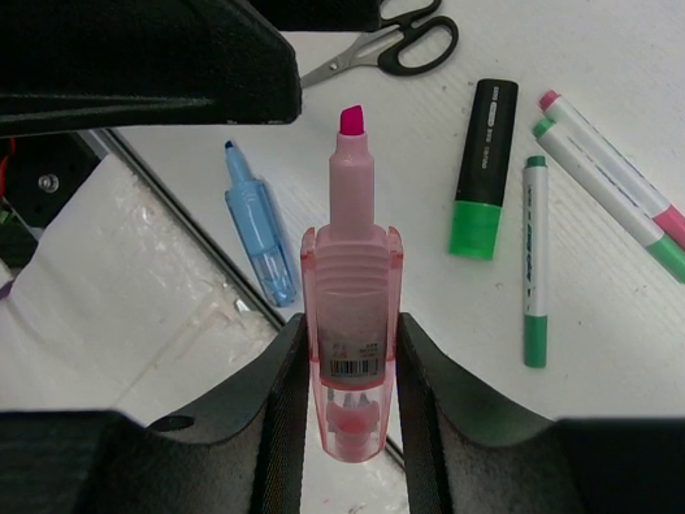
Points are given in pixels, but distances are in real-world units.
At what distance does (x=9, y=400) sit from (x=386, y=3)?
0.390 meters

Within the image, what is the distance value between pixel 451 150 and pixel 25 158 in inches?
11.78

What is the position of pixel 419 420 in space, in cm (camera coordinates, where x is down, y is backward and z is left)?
(2.5, -7.9, -1.2)

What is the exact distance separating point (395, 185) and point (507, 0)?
12.8 centimetres

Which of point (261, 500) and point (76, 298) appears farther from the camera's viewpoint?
point (76, 298)

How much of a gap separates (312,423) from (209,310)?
3.93 inches

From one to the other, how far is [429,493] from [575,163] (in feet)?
0.851

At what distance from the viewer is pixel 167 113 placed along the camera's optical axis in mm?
86

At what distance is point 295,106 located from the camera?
3.32 inches

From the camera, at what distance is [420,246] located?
31.4cm

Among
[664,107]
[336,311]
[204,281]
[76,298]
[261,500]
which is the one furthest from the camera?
[76,298]

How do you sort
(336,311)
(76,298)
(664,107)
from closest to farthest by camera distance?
(336,311) < (664,107) < (76,298)

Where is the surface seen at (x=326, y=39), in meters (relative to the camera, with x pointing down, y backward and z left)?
(-0.139, -0.325, 0.010)

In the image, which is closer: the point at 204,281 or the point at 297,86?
the point at 297,86

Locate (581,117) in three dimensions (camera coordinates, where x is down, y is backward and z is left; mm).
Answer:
(-79, -284, -136)

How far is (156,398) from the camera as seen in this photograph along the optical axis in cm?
35.4

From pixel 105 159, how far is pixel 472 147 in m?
0.248

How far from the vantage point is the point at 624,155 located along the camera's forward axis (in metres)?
0.285

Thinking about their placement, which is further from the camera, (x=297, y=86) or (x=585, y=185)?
(x=585, y=185)

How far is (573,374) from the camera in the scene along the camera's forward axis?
0.294 metres

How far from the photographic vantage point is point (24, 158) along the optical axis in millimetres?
369

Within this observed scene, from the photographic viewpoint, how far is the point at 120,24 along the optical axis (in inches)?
3.14

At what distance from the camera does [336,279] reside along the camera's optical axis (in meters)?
0.128
